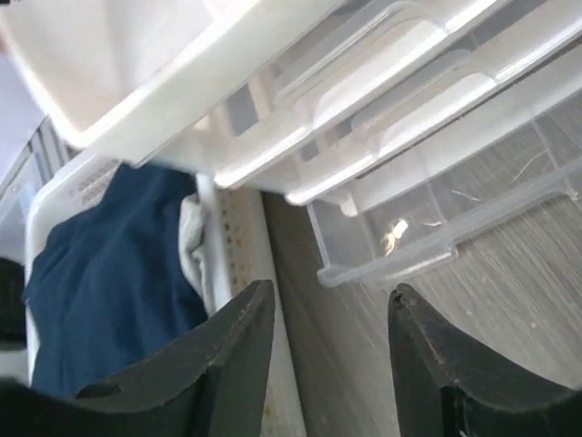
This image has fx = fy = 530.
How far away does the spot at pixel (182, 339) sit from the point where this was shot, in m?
0.102 meters.
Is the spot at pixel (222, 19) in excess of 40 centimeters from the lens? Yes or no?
No.
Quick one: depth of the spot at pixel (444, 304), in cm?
35.6 centimeters.
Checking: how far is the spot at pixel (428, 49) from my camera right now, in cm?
23.7 centimeters.
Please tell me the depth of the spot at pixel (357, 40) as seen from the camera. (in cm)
22.9 centimeters.
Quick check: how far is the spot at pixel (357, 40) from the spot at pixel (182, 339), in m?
0.170 meters.
